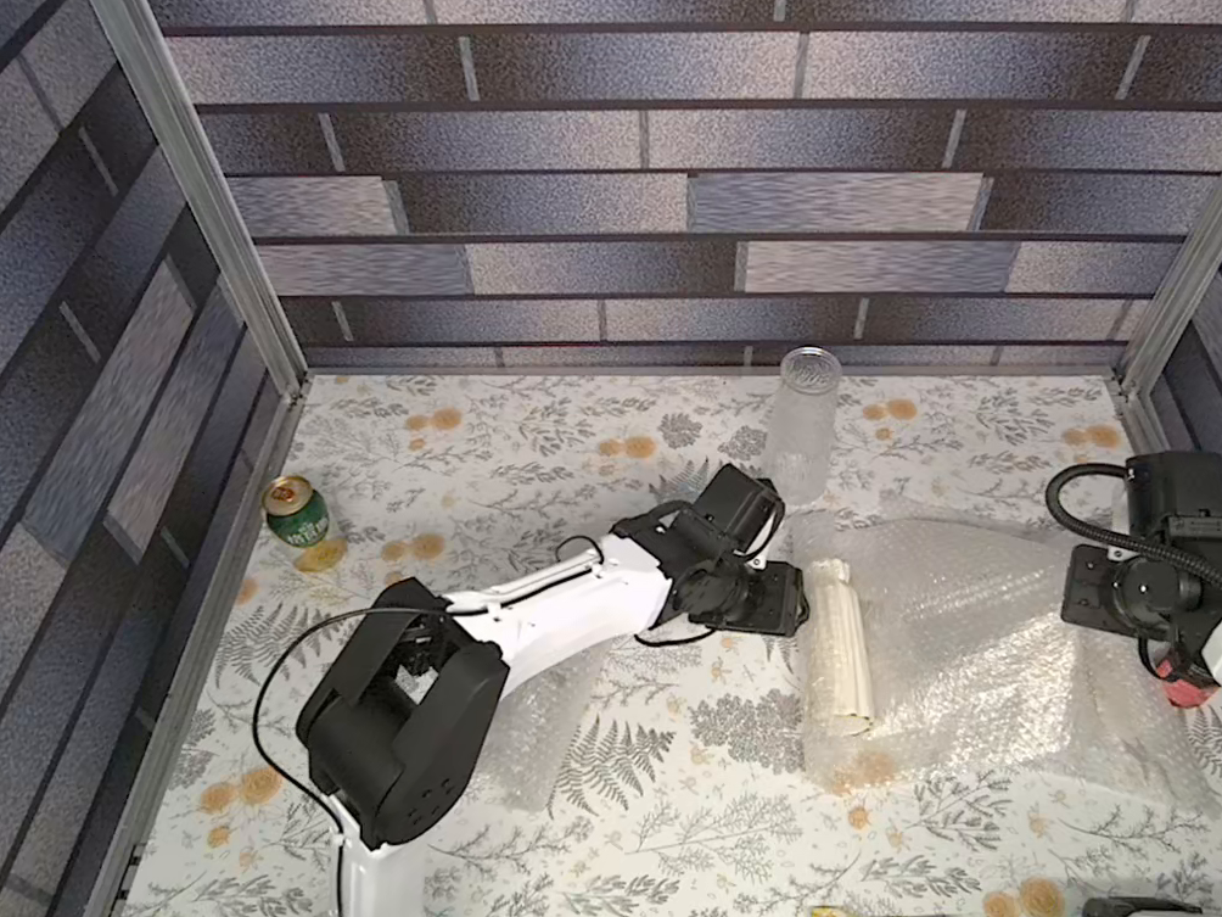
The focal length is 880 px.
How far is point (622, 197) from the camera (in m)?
1.07
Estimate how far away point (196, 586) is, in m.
1.05
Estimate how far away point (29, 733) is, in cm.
76.4
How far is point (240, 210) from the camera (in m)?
1.07
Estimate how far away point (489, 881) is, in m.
0.82
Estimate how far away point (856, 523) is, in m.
1.07
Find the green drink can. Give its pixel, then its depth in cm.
(297, 513), 95.4 cm
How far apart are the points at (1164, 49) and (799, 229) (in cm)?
42.7
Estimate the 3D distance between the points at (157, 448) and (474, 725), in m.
0.66
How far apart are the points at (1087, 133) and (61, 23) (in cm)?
105.3
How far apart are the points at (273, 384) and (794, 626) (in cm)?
84.0
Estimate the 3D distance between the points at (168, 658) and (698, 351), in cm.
76.0
